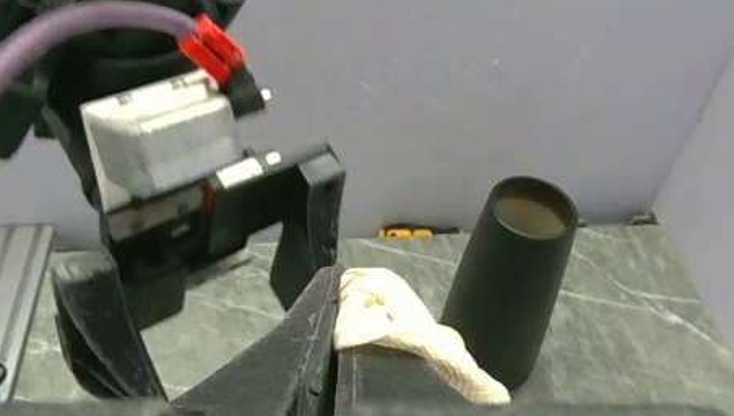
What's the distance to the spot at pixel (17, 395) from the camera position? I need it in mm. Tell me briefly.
About 645 mm from the camera.

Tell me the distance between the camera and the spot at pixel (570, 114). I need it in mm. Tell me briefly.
That's 759 mm.

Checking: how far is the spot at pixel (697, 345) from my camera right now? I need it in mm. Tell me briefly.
727 mm or so.

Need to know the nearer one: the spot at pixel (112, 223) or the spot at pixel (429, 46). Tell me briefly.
Pretty sure it's the spot at pixel (112, 223).

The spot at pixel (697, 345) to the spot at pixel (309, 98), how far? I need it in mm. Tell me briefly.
Around 474 mm.

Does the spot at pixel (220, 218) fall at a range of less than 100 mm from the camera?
Nope.

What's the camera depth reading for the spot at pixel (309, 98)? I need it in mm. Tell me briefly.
Estimated at 710 mm.

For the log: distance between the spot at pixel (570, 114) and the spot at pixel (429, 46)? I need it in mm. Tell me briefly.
~186 mm

